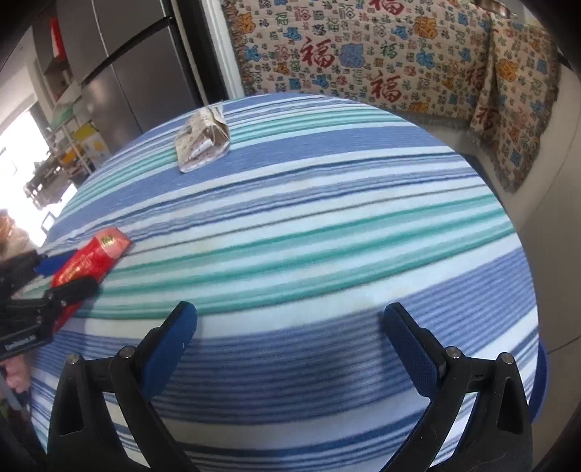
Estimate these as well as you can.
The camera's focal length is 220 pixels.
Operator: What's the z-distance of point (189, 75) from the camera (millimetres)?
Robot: Somewhere near 637 millimetres.
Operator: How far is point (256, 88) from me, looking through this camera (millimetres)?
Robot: 717 millimetres from the camera.
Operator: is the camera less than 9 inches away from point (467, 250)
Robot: Yes
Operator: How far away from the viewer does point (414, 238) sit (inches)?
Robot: Maybe 5.3 inches.
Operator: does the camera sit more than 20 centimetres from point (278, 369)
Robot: No
